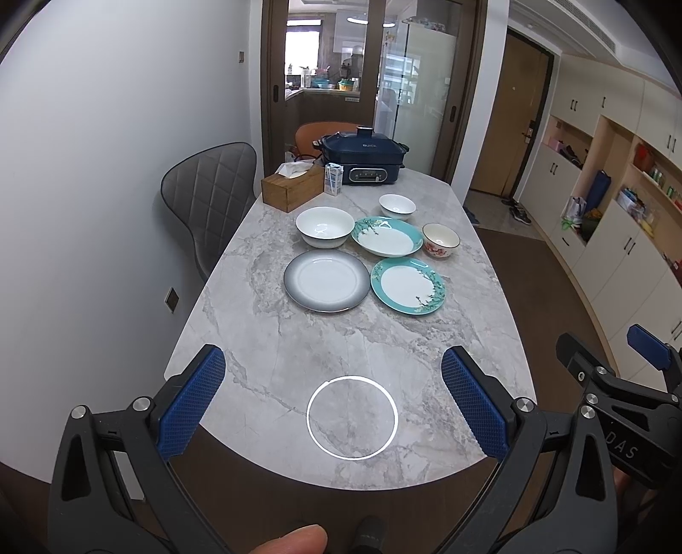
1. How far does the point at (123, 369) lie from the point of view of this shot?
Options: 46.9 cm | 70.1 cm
70.1 cm
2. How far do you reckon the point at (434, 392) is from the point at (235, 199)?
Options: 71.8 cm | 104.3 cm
104.3 cm
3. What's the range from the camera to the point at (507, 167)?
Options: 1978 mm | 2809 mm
2809 mm
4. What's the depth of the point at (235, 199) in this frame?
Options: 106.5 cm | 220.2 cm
106.5 cm
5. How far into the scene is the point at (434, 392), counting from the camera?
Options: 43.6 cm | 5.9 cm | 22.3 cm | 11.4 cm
43.6 cm
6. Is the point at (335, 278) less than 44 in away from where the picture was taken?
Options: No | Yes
Yes
